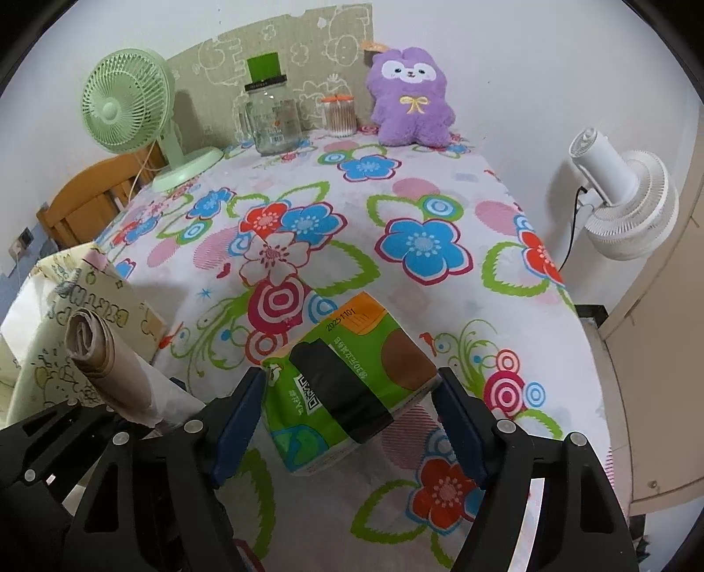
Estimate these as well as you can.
[request] How far from the camera would you say the tablecloth at (396, 198) is? I need it in m. Round it.
[reply] Approximately 0.27 m.
[request] What is the distance between the camera and the green tissue pack at (348, 379)? I need it in m. Round it.
[reply] Depth: 0.10 m.
[request] Estimate how far from the lens the point at (525, 255) is. I need it in m. Round it.
[reply] Roughly 0.20 m.
[request] The point at (438, 210) — depth? I need it in m. Round it.
[reply] It's roughly 0.25 m from the lens.
[request] which of the point at (210, 432) and the point at (212, 136) does the camera see from farther away
[reply] The point at (212, 136) is the more distant one.
[request] Which of the point at (224, 474) or the point at (364, 411) is the shorter distance from the camera?
[reply] It looks like the point at (224, 474) is nearer.
[request] From where this photo was taken, how far away is the point at (281, 274)? I need it in m. Round it.
[reply] Somewhere near 0.21 m.
